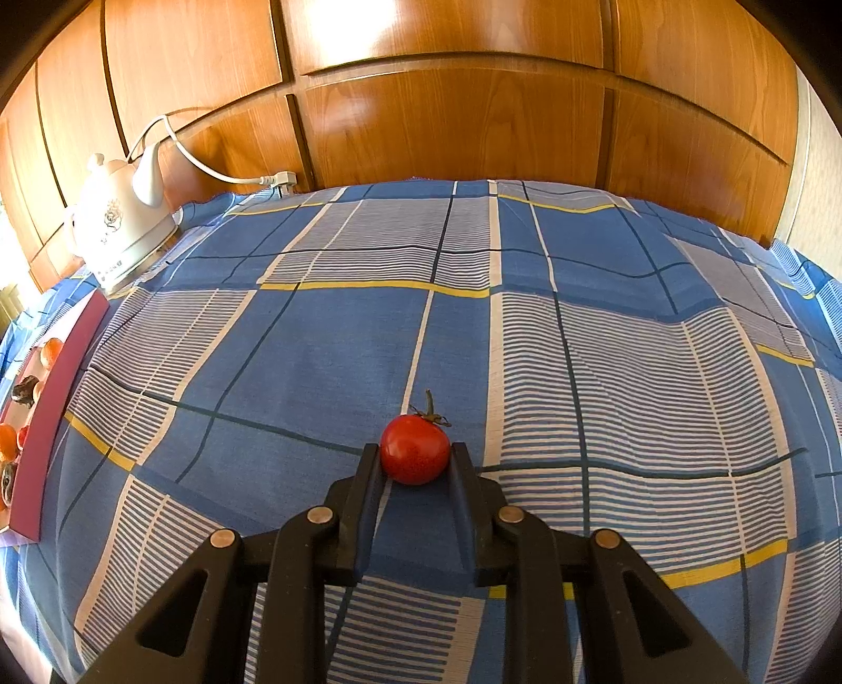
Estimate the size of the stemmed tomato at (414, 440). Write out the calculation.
Physical size ≈ 2.6 cm
Edge pixels: (395, 418), (442, 472)
Size in the image = sqrt((442 - 395)^2 + (472 - 418)^2) = 72 px
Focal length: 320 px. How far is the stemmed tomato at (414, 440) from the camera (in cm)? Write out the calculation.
Distance = focal length * physical size / size in the image = 320 * 2.6 / 72 = 11.6 cm
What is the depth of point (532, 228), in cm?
23.9
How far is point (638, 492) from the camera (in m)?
0.101
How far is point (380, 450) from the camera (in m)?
0.116
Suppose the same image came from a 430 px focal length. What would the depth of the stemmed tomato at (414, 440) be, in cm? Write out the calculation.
Distance = focal length * physical size / size in the image = 430 * 2.6 / 72 = 15.5 cm
